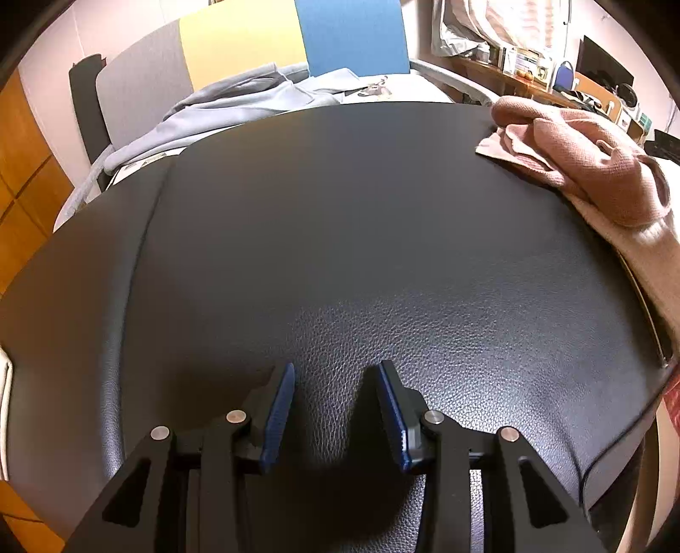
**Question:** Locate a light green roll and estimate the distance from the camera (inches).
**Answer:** There isn't a light green roll in this view.

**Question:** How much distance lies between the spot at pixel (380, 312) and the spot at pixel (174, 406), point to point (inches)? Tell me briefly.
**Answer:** Straight line: 5.6 inches.

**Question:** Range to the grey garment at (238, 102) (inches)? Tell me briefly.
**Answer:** I'd say 21.4 inches.

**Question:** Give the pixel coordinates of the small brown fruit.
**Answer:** I can't spot any small brown fruit.

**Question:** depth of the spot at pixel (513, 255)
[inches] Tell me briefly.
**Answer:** Maybe 6.4 inches.

